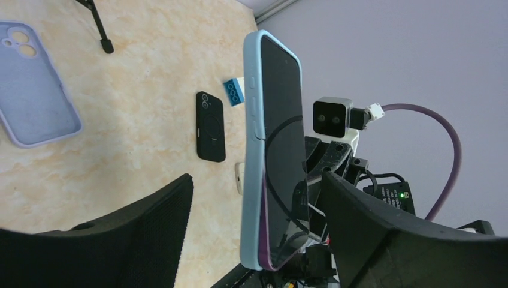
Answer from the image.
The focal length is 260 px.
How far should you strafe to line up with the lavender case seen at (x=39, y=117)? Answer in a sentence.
Seen from the wrist camera, the lavender case seen at (x=39, y=117) is offset from the fingertips by 27.0 centimeters left.
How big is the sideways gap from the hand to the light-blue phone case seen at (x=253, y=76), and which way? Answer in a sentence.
The left/right displacement of the light-blue phone case seen at (x=253, y=76) relative to the tool tip is 0.3 centimeters left.
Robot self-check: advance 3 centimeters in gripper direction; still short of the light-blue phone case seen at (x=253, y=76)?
Yep.
